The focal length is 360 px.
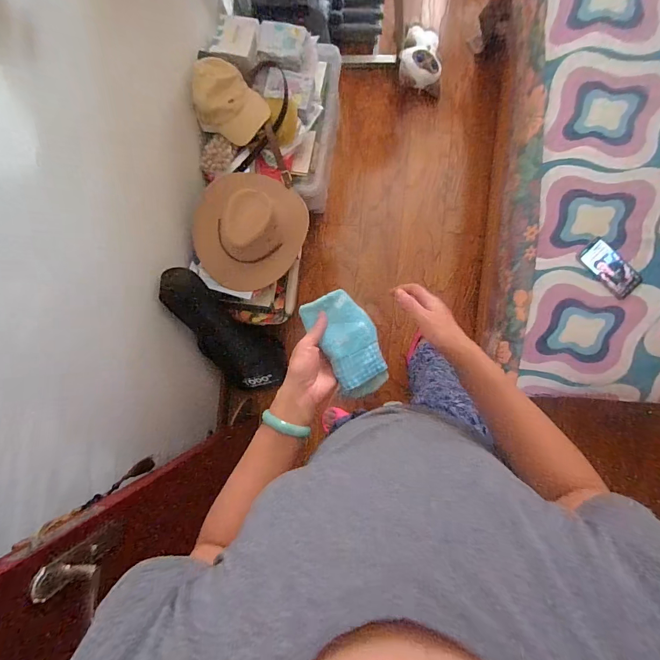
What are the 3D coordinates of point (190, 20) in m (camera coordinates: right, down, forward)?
(-0.373, -0.832, 1.016)

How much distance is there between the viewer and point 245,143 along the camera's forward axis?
110.2cm

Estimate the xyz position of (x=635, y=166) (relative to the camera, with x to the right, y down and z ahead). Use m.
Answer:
(0.769, -0.409, 0.892)

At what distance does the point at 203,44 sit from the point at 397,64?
69.5cm

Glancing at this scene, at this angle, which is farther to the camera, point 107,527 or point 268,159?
point 268,159

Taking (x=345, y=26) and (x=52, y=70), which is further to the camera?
(x=345, y=26)

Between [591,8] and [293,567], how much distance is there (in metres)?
1.35

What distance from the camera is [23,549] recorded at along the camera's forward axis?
1.766 feet

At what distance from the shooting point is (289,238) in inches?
42.86

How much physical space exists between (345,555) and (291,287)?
1.02 m

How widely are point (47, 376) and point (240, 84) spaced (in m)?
0.88

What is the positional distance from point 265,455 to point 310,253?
3.646 ft

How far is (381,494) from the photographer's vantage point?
296 mm

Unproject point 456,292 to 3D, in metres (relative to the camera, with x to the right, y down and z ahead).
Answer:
(0.498, -0.144, 1.396)

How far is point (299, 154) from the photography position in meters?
1.16

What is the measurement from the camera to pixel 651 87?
0.90 metres

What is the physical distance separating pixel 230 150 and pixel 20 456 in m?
0.92

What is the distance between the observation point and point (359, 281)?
143.9cm

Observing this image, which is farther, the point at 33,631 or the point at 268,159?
the point at 268,159

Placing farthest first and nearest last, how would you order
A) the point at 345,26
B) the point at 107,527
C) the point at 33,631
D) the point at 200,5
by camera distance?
the point at 345,26
the point at 200,5
the point at 107,527
the point at 33,631

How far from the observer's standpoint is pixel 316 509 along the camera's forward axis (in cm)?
30.0

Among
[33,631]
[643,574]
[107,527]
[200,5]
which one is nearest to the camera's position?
[643,574]

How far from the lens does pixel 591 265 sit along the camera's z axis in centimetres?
89.7
